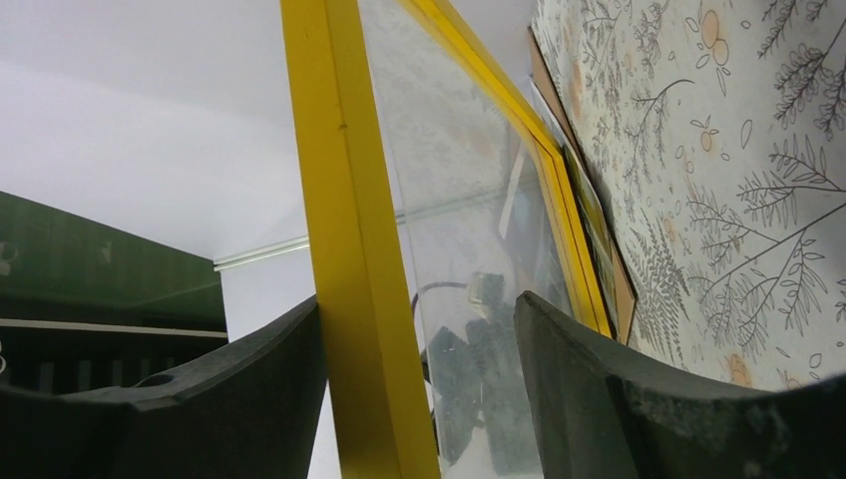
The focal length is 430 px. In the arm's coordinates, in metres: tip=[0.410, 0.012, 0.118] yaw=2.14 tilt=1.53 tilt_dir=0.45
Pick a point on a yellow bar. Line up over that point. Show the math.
Yellow bar: pixel (383, 421)
Where the gripper would land: (801, 217)
Offset right in the image: about -0.012 m
Offset up in the image: about 0.049 m (measured in the arm's xy plane; from this camera angle, the point appears below the landing spot)
Image right, in the arm's axes = (cos(yaw), sin(yaw)) = (cos(2.14), sin(2.14)) = (-0.539, 0.842)
Image up, in the arm's axes = (-sin(yaw), cos(yaw)) = (-0.842, -0.539)
Move = offset right * image right + offset up * image up = -0.012 * (-0.539, 0.842) + 0.049 * (-0.842, -0.539) = (-0.035, -0.037) m
New position = tip + move = (0.410, 0.012) + (-0.035, -0.037) = (0.375, -0.025) m
Distance to move = sqrt((-0.035)^2 + (-0.037)^2) = 0.051 m
Lined up before moving (within 0.02 m)? 0.051 >= 0.02, so no
